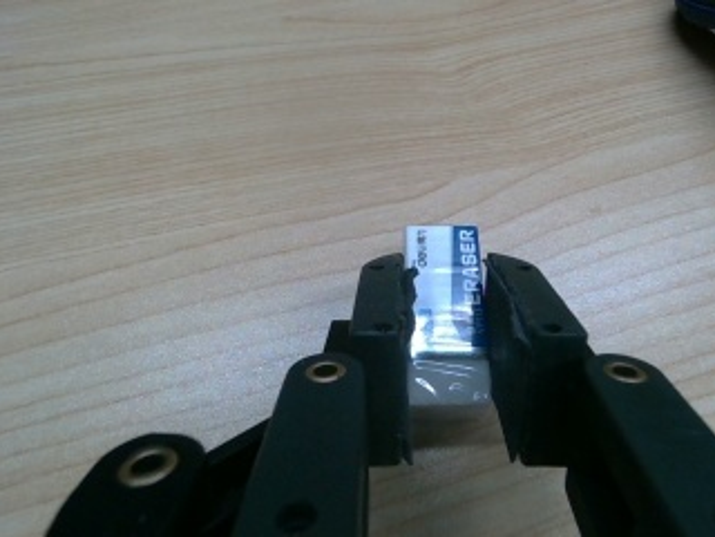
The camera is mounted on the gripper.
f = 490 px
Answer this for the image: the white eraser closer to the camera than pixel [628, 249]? yes
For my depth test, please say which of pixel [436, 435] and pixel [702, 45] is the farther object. pixel [702, 45]
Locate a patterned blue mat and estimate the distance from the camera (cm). patterned blue mat not found
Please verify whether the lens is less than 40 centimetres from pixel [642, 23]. yes
